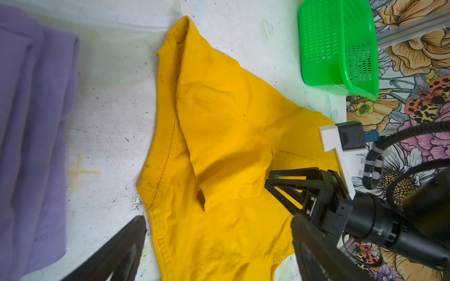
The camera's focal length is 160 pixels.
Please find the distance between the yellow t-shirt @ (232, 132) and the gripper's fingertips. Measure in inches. around 6in
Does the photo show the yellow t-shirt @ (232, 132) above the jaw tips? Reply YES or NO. YES
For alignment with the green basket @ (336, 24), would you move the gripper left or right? right
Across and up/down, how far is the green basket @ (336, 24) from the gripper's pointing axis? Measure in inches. 9in to the right, 5in up
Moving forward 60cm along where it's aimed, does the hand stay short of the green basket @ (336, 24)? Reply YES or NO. NO
